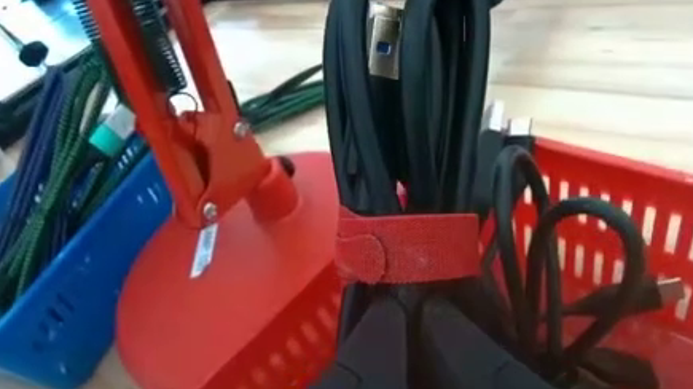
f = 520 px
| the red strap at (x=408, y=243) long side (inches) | 1.2 |
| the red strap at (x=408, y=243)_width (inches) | 0.5 |
